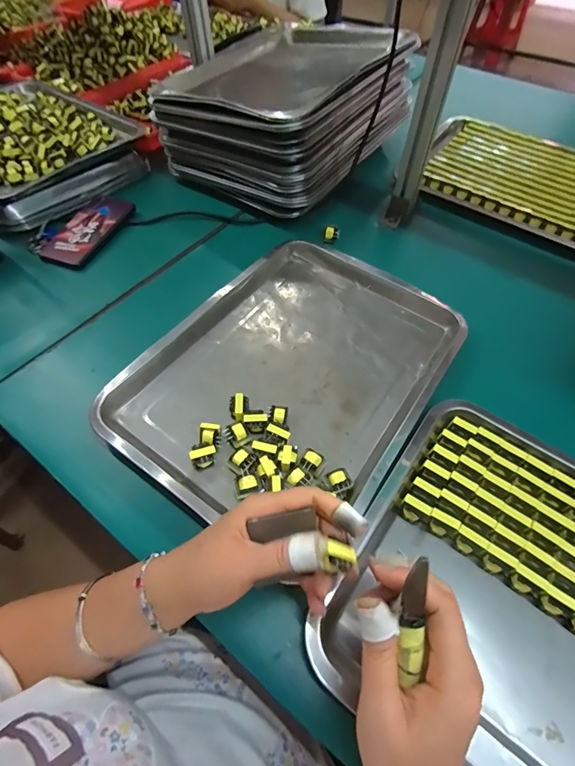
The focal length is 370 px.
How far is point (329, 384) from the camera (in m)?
0.396
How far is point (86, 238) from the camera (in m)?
0.549
